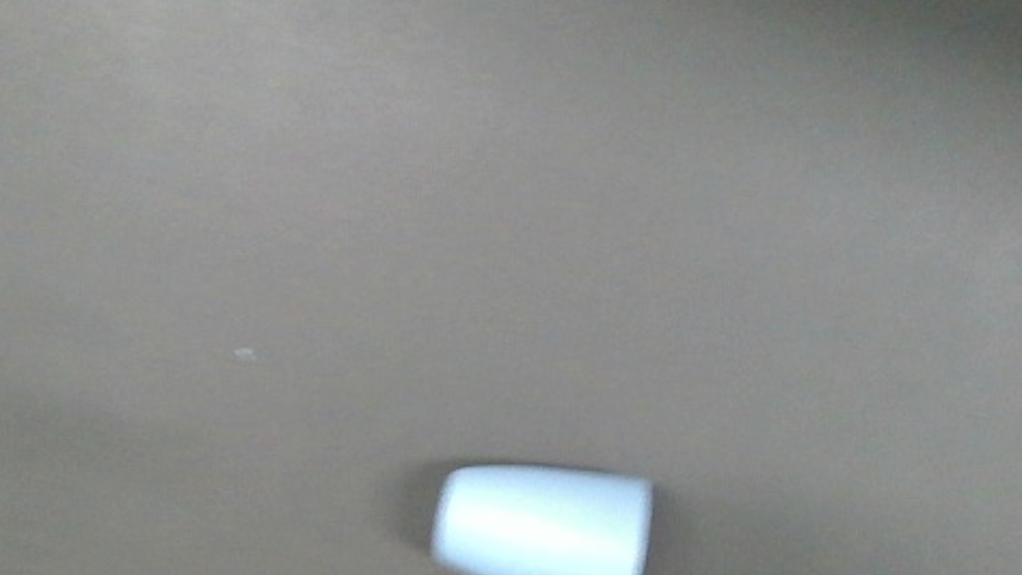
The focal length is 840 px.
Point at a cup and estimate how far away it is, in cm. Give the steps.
Position in the image: (545, 541)
Edge pixels: (434, 511), (646, 554)
Size in pixels = √((646 - 434)² + (554 - 511)²) = 216 px
Physical size ≈ 11.4 cm
Distance from the camera = focal length × physical size / size in pixels = 840 × 11.4 / 216 = 44.3 cm
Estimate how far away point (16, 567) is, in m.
0.548
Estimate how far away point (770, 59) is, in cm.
44.7
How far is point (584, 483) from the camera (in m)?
0.473
